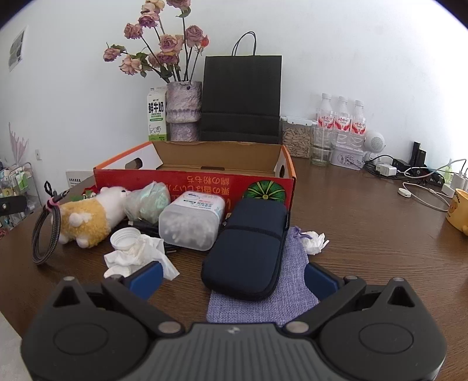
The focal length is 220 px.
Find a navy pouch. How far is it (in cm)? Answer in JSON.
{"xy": [242, 263], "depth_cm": 19.5}
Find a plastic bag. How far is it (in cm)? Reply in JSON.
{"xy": [146, 202], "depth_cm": 26.1}
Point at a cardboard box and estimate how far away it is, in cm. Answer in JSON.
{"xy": [194, 161], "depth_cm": 51.6}
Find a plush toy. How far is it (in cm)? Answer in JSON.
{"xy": [88, 220], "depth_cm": 21.9}
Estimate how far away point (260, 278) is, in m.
0.184
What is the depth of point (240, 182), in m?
0.287
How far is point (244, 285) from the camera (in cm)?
17.9
